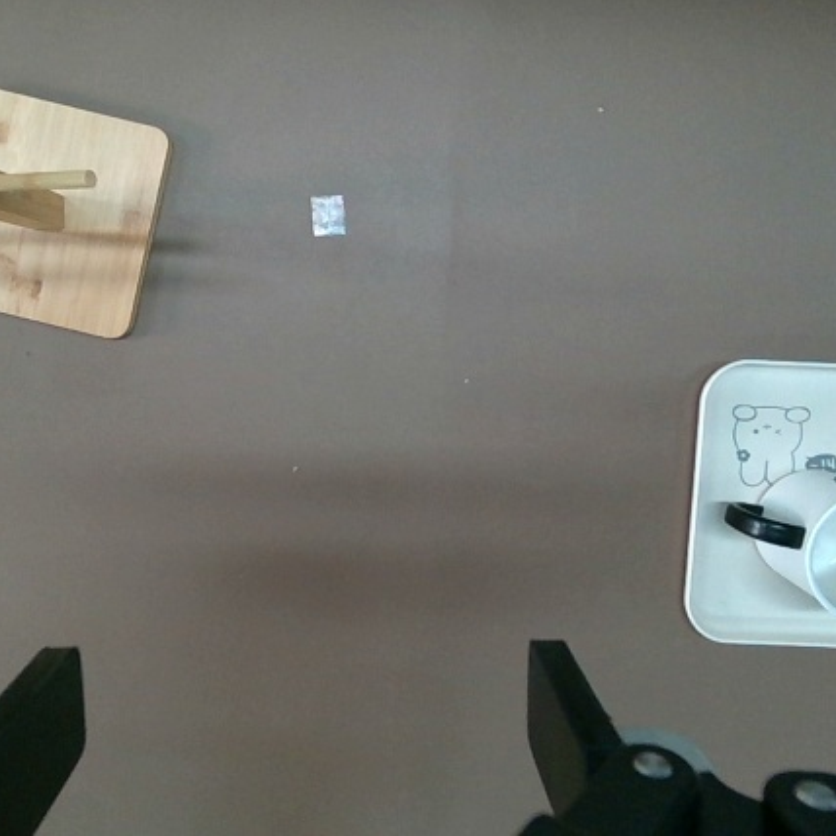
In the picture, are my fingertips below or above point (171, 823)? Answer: Above.
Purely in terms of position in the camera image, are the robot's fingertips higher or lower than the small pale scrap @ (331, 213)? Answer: Lower.
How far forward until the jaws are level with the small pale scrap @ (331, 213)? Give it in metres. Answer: Roughly 0.418 meters.
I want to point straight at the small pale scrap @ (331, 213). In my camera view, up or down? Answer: Up.
